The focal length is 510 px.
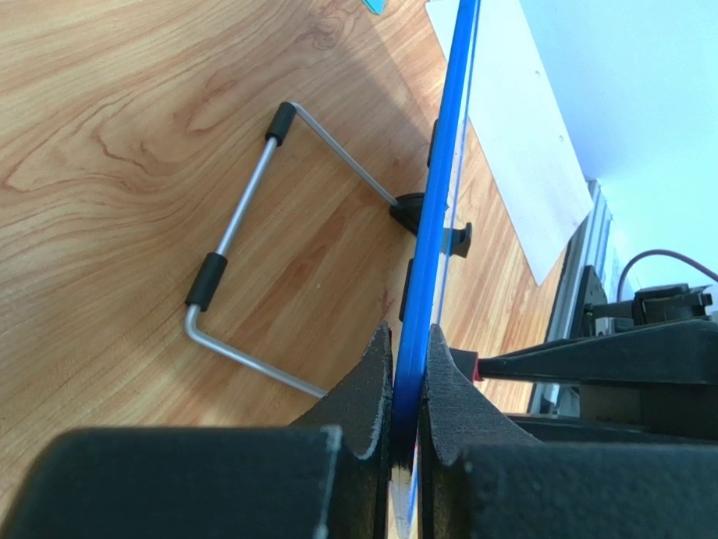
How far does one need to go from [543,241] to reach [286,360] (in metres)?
0.396

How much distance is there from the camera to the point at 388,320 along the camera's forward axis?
34.0cm

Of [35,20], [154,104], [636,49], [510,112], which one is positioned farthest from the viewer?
[636,49]

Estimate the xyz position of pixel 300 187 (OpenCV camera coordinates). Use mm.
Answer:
(-33, -49, 304)

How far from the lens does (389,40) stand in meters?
0.410

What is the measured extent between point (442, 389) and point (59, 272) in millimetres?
168

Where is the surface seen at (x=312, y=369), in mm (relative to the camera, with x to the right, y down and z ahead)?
(-25, 55, 284)

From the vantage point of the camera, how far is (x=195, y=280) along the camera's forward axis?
0.793 ft

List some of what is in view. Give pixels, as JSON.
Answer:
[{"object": "bent wire stand", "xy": [207, 283]}]

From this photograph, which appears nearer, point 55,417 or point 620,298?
point 55,417

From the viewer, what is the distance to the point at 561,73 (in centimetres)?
67.5

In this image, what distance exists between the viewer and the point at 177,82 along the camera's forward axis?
0.843ft

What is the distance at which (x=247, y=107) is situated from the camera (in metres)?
0.286

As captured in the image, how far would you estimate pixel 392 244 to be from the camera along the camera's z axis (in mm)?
360

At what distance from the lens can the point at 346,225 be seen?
0.327 meters

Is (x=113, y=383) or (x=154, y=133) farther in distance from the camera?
(x=154, y=133)

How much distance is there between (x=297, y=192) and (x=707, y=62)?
0.596 meters

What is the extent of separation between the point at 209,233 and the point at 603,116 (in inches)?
25.15
